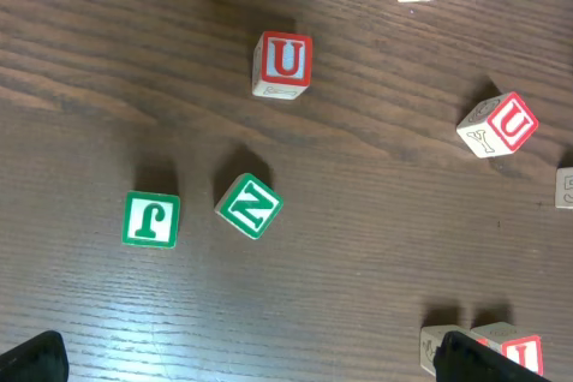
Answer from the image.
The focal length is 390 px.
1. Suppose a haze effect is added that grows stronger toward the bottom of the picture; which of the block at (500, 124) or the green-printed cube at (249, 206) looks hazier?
the green-printed cube
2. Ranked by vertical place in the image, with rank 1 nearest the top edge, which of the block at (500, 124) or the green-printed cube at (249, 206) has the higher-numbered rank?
the green-printed cube
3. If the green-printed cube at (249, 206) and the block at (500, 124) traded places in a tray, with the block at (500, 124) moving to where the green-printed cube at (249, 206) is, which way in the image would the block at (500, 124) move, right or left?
left
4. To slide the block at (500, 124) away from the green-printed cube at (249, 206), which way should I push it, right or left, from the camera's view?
right
